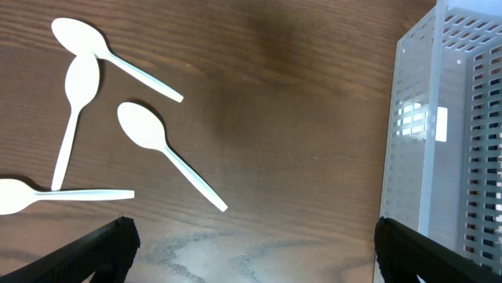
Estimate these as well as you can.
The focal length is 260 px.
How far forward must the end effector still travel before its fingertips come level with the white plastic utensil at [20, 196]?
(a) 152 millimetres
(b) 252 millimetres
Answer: (a)
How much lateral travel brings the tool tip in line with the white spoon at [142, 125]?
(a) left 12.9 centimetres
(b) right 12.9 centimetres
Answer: (a)
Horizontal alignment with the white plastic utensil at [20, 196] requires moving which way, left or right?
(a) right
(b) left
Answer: (b)
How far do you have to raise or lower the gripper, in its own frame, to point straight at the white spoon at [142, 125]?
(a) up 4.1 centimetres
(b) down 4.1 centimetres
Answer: (b)
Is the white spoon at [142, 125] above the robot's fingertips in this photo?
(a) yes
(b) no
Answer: (a)
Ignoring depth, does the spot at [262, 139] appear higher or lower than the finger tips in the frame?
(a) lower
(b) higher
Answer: (b)
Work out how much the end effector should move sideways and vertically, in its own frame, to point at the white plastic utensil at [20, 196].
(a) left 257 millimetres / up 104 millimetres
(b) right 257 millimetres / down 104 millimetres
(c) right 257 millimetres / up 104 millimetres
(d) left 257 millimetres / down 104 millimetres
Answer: (d)
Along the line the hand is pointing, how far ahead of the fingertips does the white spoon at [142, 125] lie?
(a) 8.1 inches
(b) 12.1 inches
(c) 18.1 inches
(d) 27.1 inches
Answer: (a)
